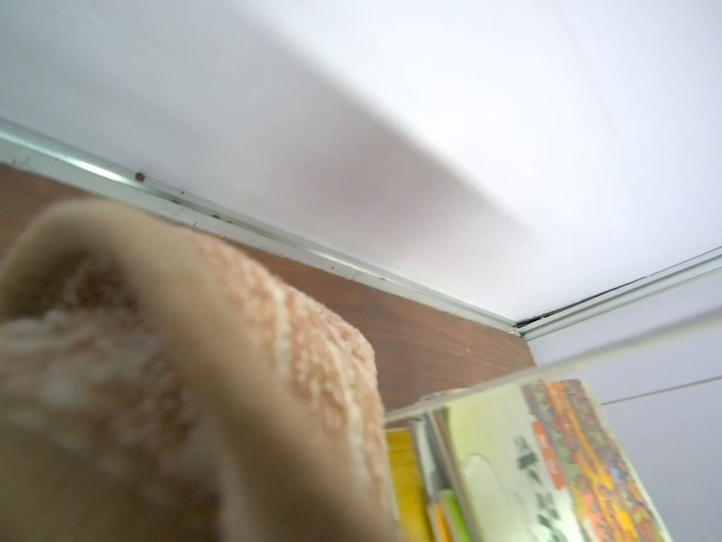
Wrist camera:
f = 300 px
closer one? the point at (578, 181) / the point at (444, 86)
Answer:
The point at (444, 86) is closer.
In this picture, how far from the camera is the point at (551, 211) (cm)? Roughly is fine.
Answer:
Looks like 42 cm.
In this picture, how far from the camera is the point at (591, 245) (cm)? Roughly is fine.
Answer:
Around 51 cm.
